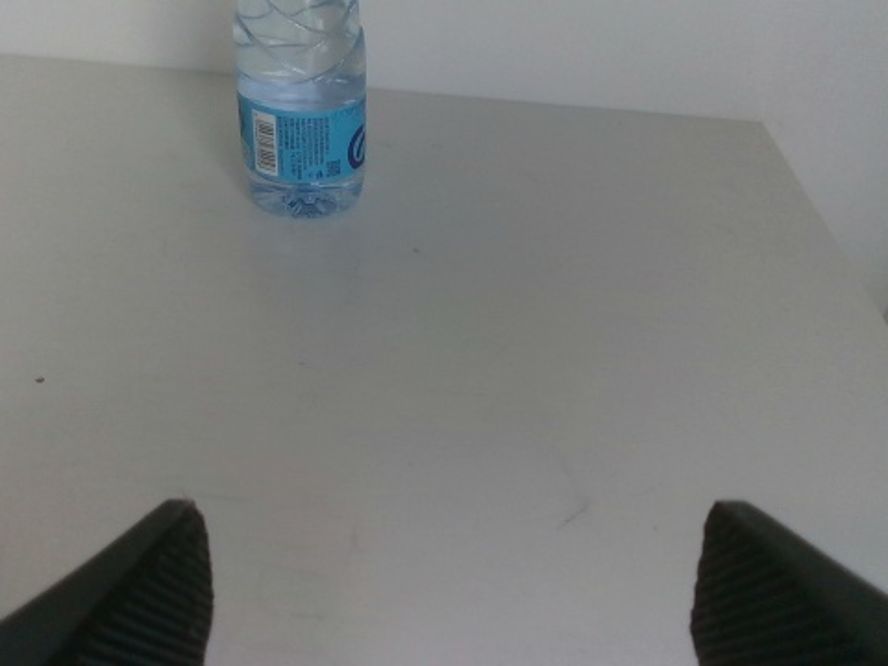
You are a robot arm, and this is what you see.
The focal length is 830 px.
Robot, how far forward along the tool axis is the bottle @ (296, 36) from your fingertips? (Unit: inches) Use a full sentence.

The bottle @ (296, 36) lies ahead of the gripper tips, along the gripper axis, by 12.9 inches.

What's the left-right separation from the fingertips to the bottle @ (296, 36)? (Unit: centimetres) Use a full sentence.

Measured left/right from the fingertips, the bottle @ (296, 36) sits 6.3 centimetres left.

